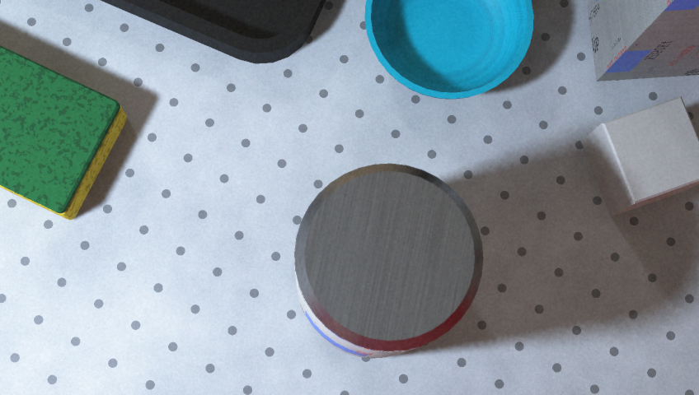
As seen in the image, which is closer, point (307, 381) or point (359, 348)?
point (359, 348)

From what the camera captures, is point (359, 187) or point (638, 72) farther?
point (638, 72)

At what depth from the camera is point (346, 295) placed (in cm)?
41.6

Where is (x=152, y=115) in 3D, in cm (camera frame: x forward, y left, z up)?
(53.8, 9.7, 4.1)

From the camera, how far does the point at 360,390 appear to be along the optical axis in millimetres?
519

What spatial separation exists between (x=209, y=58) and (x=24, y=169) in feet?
0.351

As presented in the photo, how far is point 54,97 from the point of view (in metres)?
0.509

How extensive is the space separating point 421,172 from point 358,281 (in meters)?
0.050

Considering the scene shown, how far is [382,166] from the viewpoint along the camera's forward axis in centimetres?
42.8

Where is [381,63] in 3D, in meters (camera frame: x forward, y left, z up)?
(0.525, -0.015, 0.065)

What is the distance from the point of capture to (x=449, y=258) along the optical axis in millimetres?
420

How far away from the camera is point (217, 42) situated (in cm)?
53.1

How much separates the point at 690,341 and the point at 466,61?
6.94 inches

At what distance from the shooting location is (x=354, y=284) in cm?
41.7

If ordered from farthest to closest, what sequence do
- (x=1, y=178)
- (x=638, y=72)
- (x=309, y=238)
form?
1. (x=638, y=72)
2. (x=1, y=178)
3. (x=309, y=238)

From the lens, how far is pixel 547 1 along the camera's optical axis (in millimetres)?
556

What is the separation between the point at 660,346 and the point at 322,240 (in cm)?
20.3

